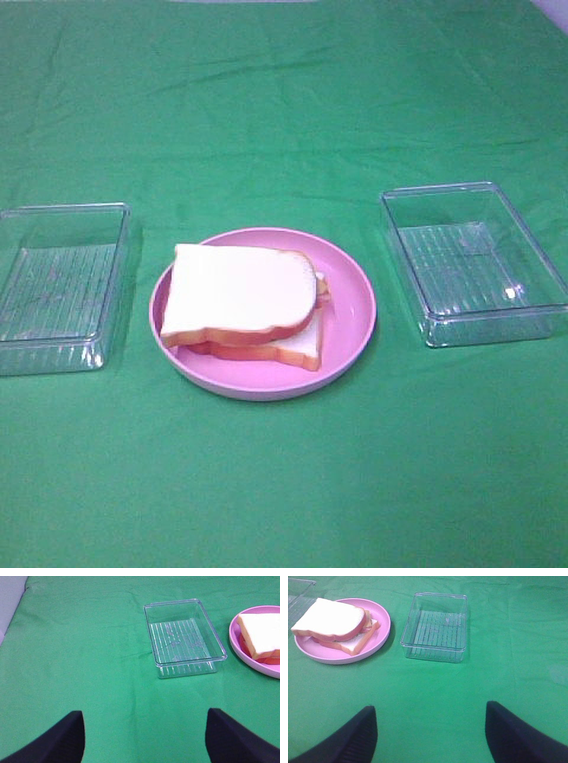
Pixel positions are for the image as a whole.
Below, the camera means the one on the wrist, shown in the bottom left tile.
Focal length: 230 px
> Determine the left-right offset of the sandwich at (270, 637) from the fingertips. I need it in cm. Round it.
25 cm right
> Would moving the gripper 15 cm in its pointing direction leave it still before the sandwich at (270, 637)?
yes
